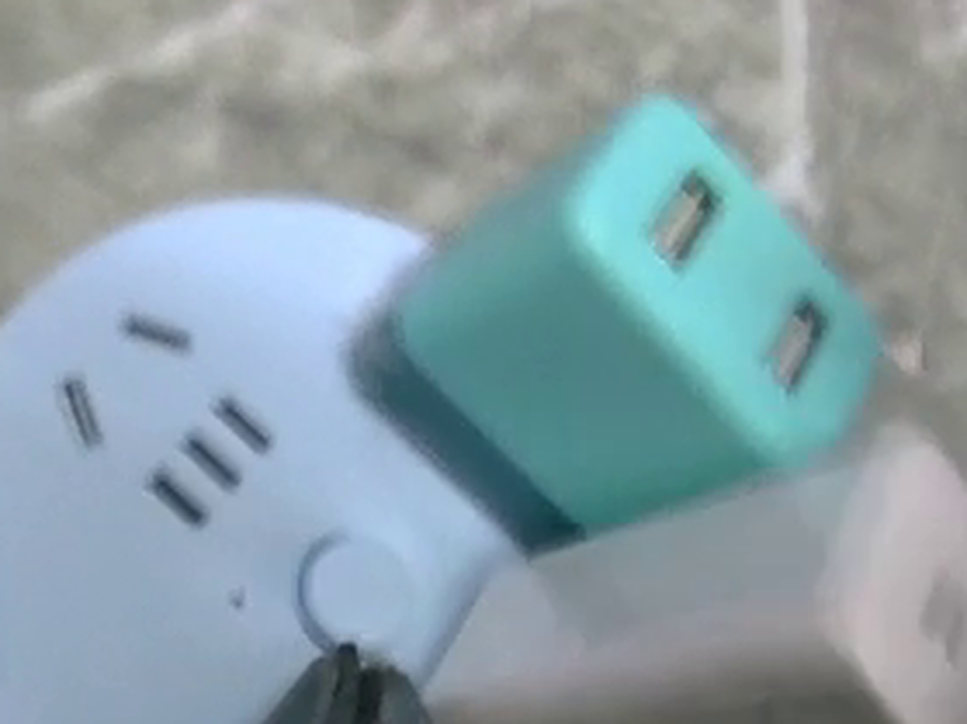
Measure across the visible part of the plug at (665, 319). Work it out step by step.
Real size ~ 4.1 cm
Edge pixels: (500, 459), (786, 218)
Size in the image = sqrt((786 - 500)**2 + (459 - 218)**2) = 374 px
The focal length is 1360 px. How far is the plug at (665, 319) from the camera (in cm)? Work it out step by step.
Depth = focal length * real size / size in the image = 1360 * 4.1 / 374 = 14.9 cm
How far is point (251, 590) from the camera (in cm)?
14.4
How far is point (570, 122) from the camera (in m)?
0.236
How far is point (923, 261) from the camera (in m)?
0.280
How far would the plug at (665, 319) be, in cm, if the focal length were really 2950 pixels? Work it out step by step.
Depth = focal length * real size / size in the image = 2950 * 4.1 / 374 = 32.3 cm
